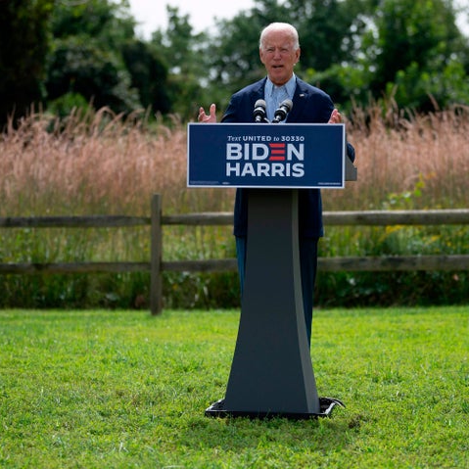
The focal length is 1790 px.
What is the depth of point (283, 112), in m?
9.12
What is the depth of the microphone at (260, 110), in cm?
918.0
